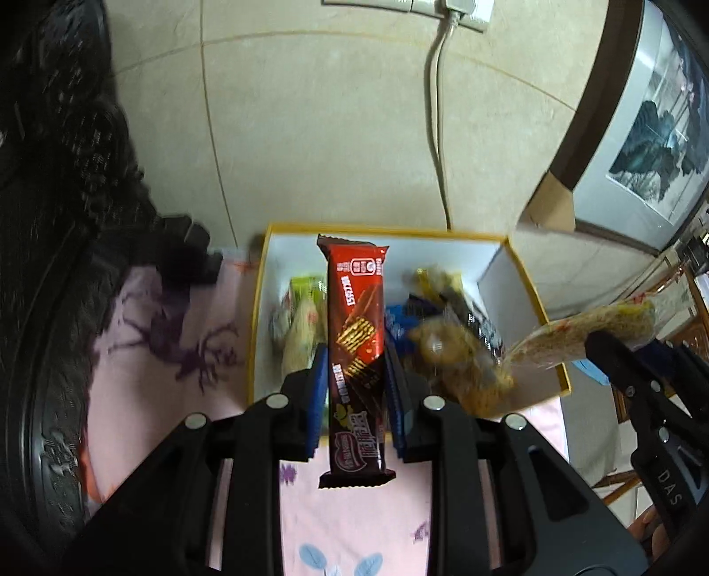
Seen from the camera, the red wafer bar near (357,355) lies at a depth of 11.5 centimetres.
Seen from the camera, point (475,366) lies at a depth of 29.1 centimetres.
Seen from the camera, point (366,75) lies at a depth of 23.1 centimetres.
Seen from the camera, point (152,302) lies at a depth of 34.5 centimetres.
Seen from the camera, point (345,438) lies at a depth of 10.2 centimetres.
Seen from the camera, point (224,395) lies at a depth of 29.1 centimetres.
